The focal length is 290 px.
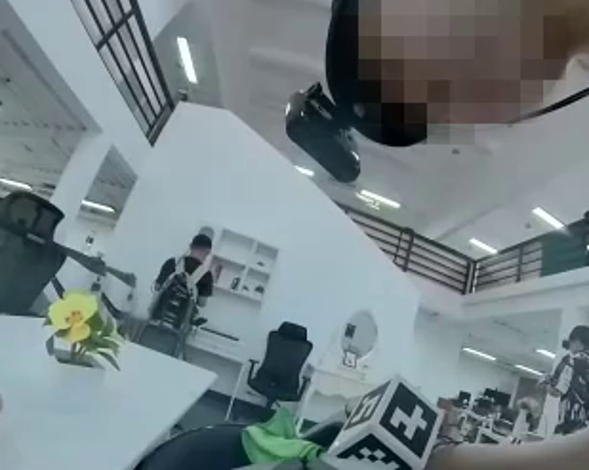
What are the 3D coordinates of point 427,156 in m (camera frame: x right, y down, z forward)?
(2.934, -1.852, 6.286)

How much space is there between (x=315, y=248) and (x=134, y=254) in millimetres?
2057

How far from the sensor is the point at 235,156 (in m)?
3.581

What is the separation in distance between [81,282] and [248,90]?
18.123 ft

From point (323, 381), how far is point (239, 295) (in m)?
1.266

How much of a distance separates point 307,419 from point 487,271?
4.361 m

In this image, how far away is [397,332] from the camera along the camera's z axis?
311.1 cm

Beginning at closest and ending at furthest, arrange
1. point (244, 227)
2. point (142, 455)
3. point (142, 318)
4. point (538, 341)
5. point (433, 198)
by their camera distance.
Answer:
point (142, 455), point (142, 318), point (244, 227), point (538, 341), point (433, 198)

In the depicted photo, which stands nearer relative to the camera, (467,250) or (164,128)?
(164,128)

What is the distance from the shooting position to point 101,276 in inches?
83.59

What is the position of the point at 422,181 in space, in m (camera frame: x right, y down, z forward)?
(3.115, -1.419, 6.976)

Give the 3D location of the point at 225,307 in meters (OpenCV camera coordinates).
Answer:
(-0.737, 0.749, 2.935)

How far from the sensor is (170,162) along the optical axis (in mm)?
3482

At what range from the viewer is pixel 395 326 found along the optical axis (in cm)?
313.2

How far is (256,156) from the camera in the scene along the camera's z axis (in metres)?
3.618

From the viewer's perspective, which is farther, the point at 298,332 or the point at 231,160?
the point at 231,160

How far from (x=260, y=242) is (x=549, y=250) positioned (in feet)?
13.514

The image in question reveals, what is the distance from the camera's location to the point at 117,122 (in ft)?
9.174

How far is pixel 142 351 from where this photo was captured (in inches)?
30.20

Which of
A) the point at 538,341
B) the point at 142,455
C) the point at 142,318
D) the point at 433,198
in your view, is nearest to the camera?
the point at 142,455

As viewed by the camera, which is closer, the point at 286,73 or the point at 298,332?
the point at 298,332

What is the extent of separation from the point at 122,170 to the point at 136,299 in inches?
65.82

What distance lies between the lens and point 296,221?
3381 millimetres
